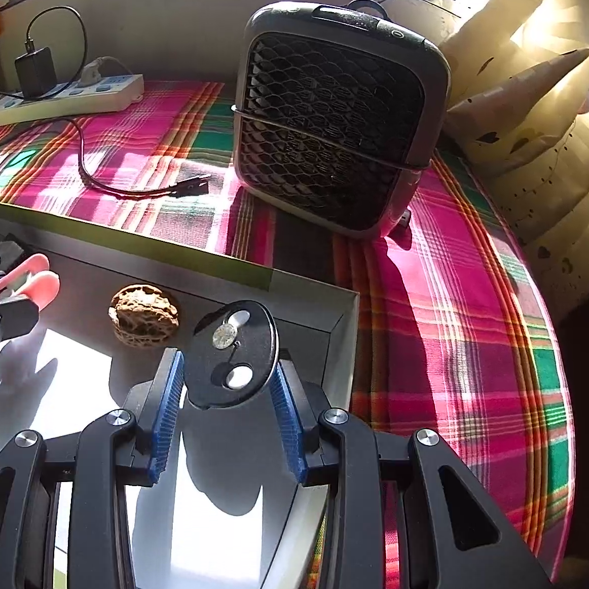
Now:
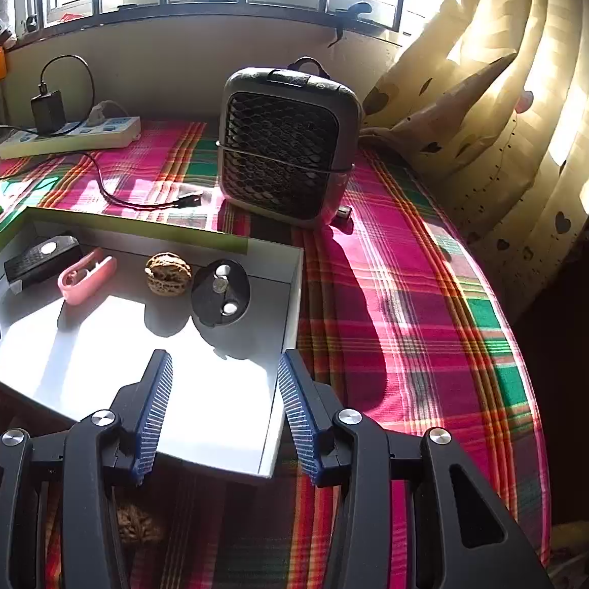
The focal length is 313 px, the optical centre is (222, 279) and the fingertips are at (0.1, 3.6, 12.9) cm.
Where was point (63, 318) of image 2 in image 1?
out of view
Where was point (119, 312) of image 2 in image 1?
[76, 366]
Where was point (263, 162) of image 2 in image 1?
[300, 141]
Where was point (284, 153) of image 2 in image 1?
[334, 130]
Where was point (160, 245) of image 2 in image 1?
[140, 264]
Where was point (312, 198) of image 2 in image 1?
[370, 200]
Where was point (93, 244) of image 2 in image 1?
[55, 252]
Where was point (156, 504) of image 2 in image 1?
out of view
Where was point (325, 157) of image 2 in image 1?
[398, 142]
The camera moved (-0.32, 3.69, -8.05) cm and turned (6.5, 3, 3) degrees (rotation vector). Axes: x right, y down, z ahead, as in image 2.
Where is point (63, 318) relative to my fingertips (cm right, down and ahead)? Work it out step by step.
In image 1: out of view, so can't triangulate
Depth by eye ≈ 19.8 cm
Right of the camera ≈ -11.1 cm
Down from the camera ≈ 2.7 cm
From the fingertips = (right, down, depth) - fingertips = (-11.1, 2.7, 19.8) - (0.1, 3.6, 12.9) = (-11.2, -0.9, 6.9) cm
If I closed now, would that point be between the fingertips? no
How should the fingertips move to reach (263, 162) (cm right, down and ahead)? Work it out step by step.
In image 1: (300, 141)
Lens distortion: too large to triangulate
Depth by eye ≈ 24.0 cm
Right of the camera ≈ 3.4 cm
Down from the camera ≈ -9.4 cm
From the fingertips = (right, down, depth) - fingertips = (3.4, -9.4, 24.0) - (0.1, 3.6, 12.9) = (3.3, -13.0, 11.1) cm
If I closed now, would that point be between the fingertips? no
